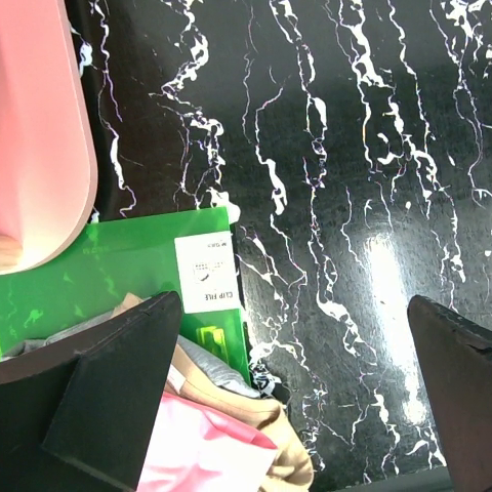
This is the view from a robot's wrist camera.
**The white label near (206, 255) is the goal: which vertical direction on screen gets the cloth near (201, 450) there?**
up

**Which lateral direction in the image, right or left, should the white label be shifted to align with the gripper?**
right

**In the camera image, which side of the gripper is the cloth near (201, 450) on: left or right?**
left

